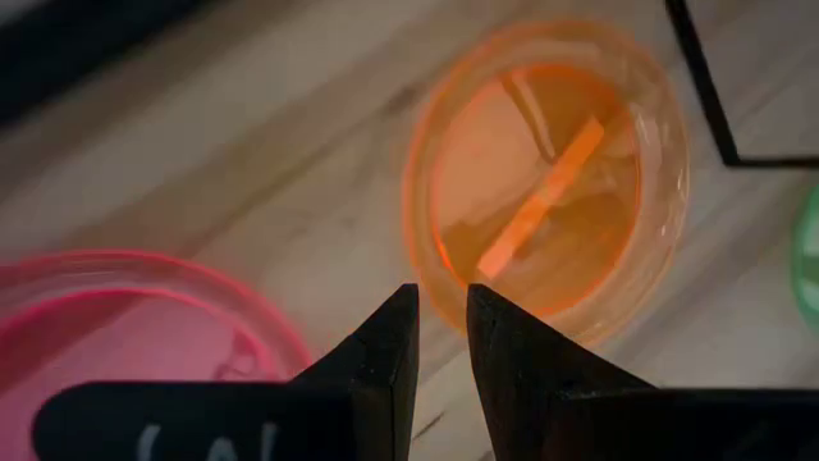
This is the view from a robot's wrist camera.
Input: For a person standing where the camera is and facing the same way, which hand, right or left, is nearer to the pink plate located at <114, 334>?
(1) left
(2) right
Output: 1
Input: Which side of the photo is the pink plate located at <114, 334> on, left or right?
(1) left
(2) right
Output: 1
